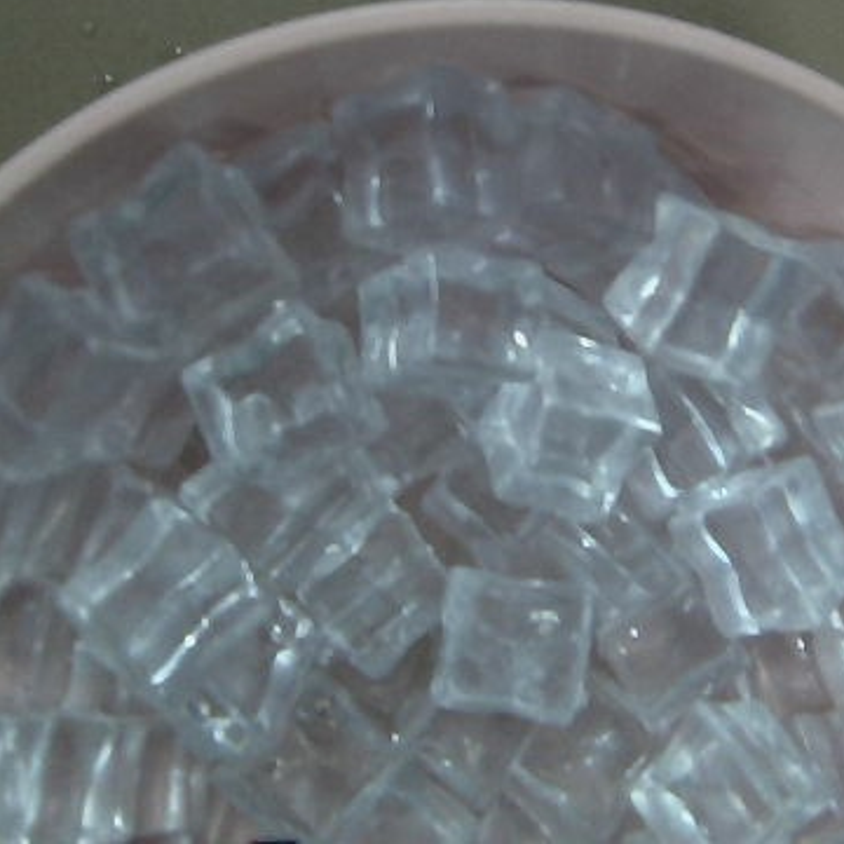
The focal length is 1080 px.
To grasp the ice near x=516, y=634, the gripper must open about 1.0 in.
